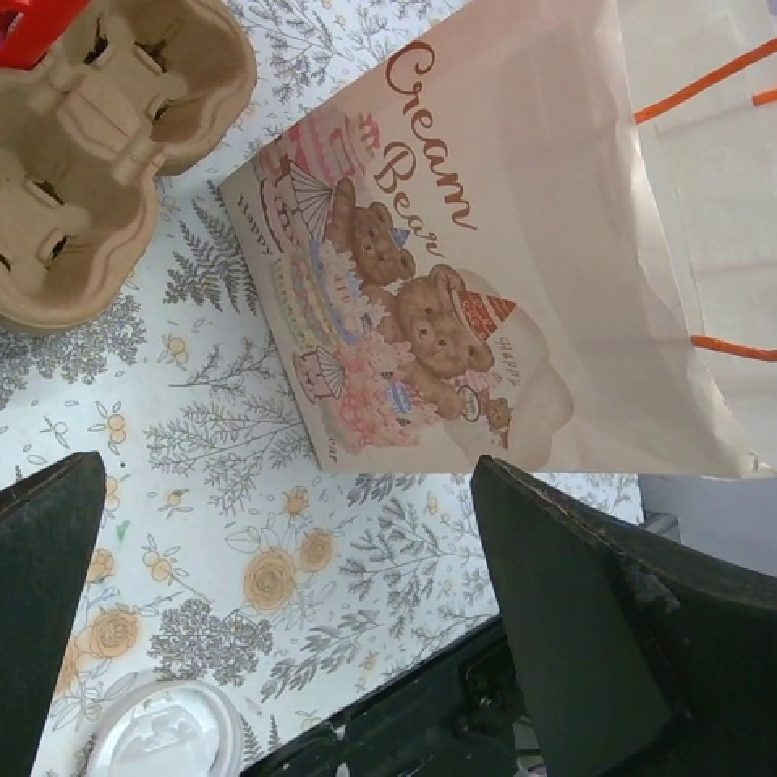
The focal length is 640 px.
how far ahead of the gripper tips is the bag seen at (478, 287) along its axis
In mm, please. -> The bag seen at (478, 287) is 137 mm ahead.
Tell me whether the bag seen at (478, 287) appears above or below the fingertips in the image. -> In the image, the bag seen at (478, 287) is above the fingertips.
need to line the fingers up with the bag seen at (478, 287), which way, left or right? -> Right, no doubt.
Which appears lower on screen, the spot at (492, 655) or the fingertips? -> The spot at (492, 655) is lower in the photo.
